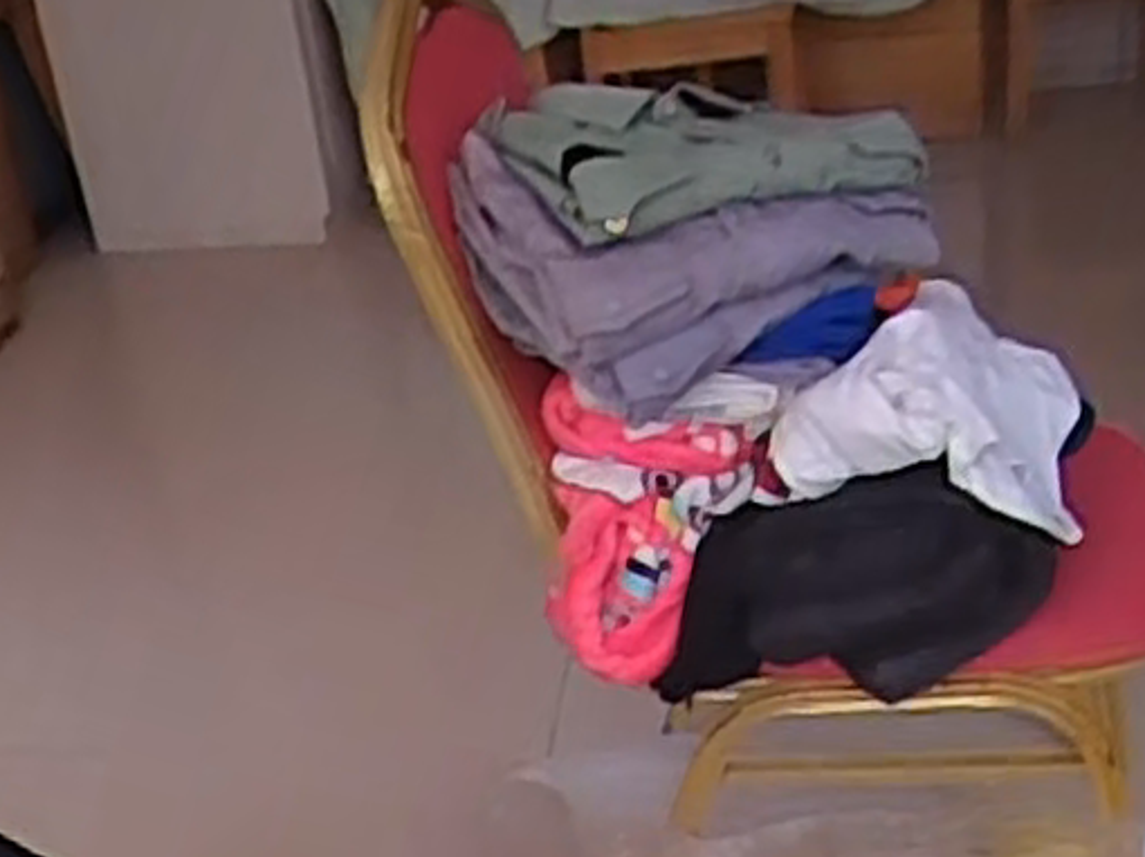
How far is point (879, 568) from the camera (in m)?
1.185
